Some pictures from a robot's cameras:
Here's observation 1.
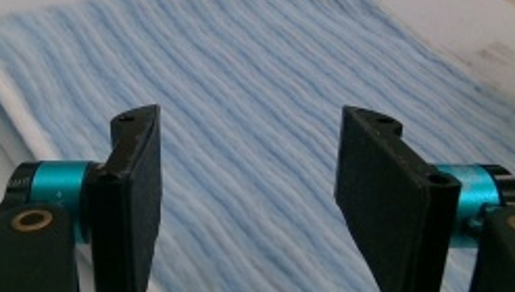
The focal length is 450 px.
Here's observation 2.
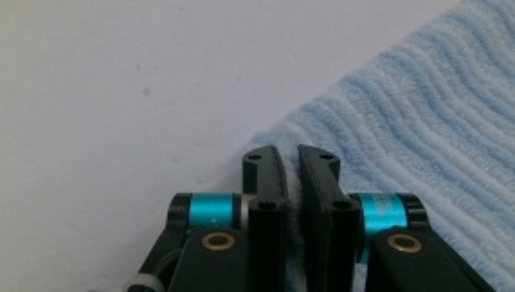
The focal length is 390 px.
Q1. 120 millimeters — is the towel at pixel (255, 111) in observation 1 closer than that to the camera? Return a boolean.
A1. false

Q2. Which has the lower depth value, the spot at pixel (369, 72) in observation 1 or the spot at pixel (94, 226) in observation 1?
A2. When the spot at pixel (369, 72) in observation 1 and the spot at pixel (94, 226) in observation 1 are compared by distance to the camera, the closer is the spot at pixel (94, 226) in observation 1.

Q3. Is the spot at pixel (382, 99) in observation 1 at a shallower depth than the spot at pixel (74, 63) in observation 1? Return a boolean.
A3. false

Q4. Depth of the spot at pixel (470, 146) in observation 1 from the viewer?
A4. The range from the camera to the spot at pixel (470, 146) in observation 1 is 263 millimeters.

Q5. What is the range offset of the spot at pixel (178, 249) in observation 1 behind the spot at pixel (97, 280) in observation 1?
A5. Compared with the spot at pixel (97, 280) in observation 1, the spot at pixel (178, 249) in observation 1 is farther from the lens by 83 millimeters.

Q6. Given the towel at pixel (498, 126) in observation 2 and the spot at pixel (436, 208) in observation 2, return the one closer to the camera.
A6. For the towel at pixel (498, 126) in observation 2 versus the spot at pixel (436, 208) in observation 2, closer to the camera is the spot at pixel (436, 208) in observation 2.

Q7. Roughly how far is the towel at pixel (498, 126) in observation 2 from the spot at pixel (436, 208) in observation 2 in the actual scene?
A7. The distance of the towel at pixel (498, 126) in observation 2 from the spot at pixel (436, 208) in observation 2 is about 48 millimeters.

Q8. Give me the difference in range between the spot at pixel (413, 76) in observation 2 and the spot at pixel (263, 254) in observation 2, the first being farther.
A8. The front-to-back separation from the spot at pixel (263, 254) in observation 2 back to the spot at pixel (413, 76) in observation 2 is 57 millimeters.

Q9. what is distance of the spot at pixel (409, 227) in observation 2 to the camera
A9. Seen from the camera, the spot at pixel (409, 227) in observation 2 lies at a depth of 78 millimeters.

